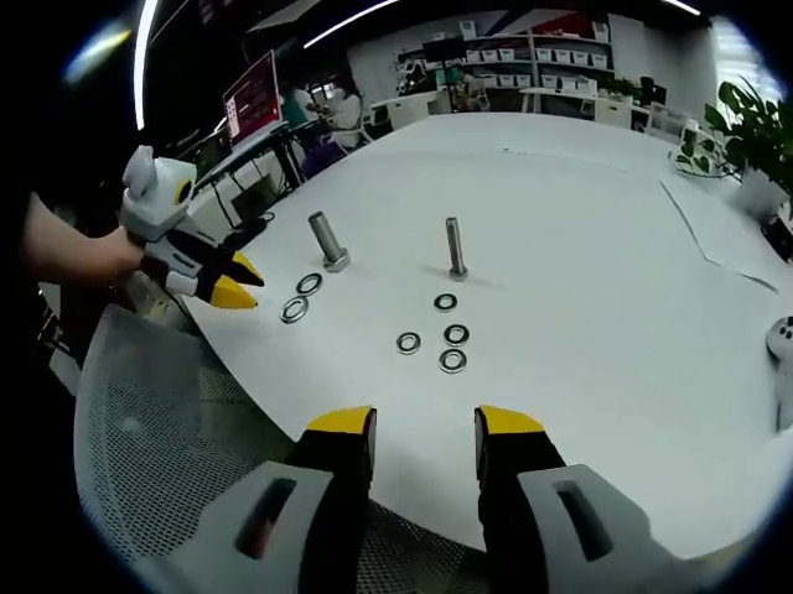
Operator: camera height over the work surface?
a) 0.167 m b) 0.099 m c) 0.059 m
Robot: a)
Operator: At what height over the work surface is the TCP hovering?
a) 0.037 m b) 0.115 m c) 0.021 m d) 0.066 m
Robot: a)
